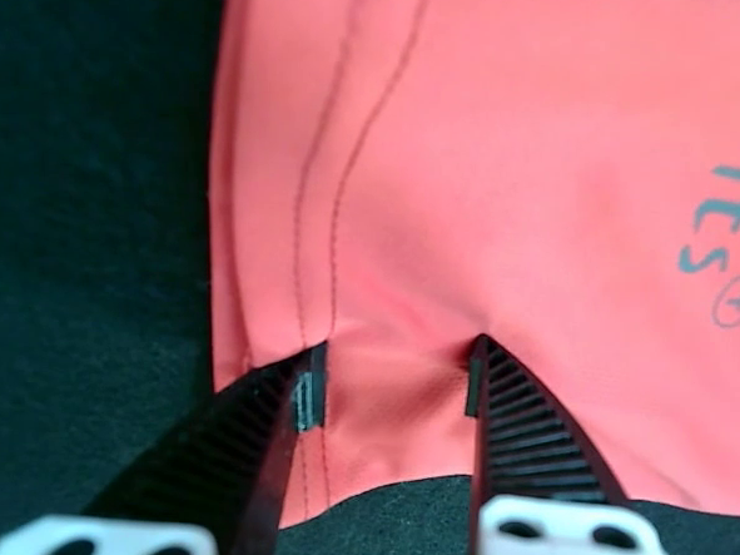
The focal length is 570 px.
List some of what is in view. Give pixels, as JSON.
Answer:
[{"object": "red shirt", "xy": [505, 171]}]

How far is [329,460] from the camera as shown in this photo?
144mm

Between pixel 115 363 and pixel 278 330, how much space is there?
41 millimetres

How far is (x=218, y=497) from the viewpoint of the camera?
3.33 inches

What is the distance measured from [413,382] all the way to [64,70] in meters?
0.10

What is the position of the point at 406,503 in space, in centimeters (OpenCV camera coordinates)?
(1.1, 6.7, 17.1)

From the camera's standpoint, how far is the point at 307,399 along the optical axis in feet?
0.40

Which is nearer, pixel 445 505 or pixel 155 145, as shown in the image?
pixel 155 145

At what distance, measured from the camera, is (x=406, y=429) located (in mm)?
144

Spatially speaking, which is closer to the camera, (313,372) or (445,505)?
(313,372)

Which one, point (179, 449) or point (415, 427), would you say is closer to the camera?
point (179, 449)

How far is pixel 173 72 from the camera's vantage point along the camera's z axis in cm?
10.5

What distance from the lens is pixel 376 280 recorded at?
0.412 feet

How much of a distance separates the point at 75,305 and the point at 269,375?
0.150 feet

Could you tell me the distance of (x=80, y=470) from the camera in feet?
0.47

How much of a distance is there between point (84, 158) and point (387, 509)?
0.13 meters

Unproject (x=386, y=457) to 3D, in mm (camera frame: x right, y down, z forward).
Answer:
(4, 46, 147)

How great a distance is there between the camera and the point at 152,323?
0.13m
